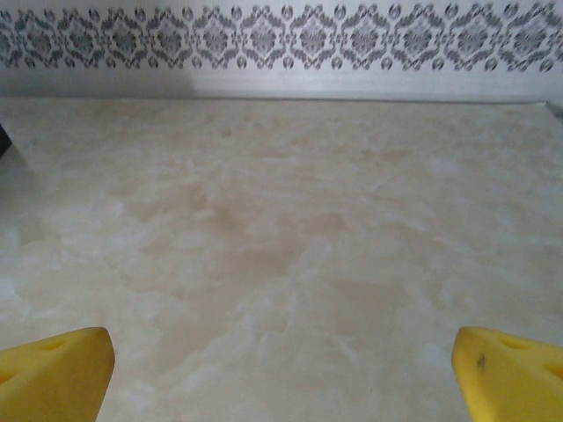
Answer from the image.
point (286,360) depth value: 0.205 m
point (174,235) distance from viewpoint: 0.282 m
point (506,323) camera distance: 0.215 m
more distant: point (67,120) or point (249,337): point (67,120)
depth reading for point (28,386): 0.064 m
